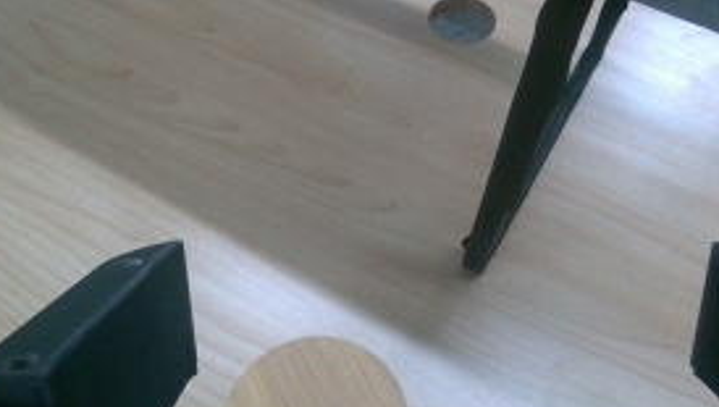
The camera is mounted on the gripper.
Depth estimate for the surface at 413,376, please.
27.8 cm

the surface at 268,300 or the surface at 426,137 nearer to camera
the surface at 268,300

What's the z-distance of the surface at 360,366 from the camera?
19.9 cm

Find the distance between the surface at 268,300 and the surface at 423,271.
8.4 cm

Give me the range from the camera to the surface at 423,271.
30.7 cm

Looking at this photo, what's the depth of the surface at 473,143?
34.7 cm

Range to the surface at 694,40?
38.4 cm

